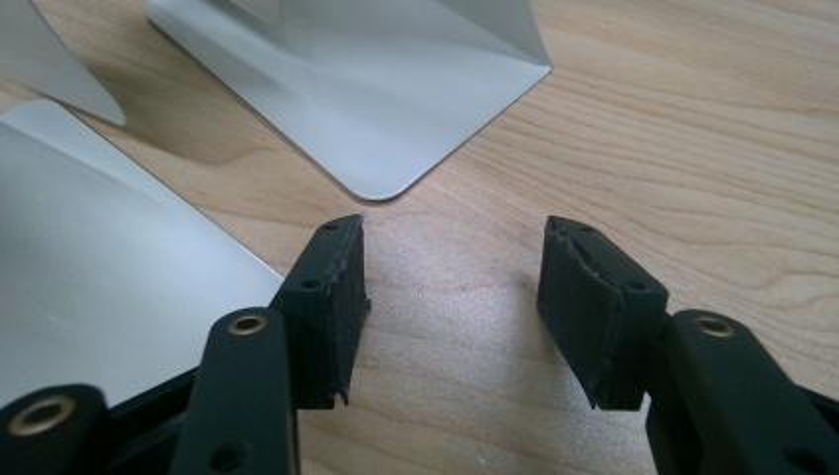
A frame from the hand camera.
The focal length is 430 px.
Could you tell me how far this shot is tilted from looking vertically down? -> roughly 29°
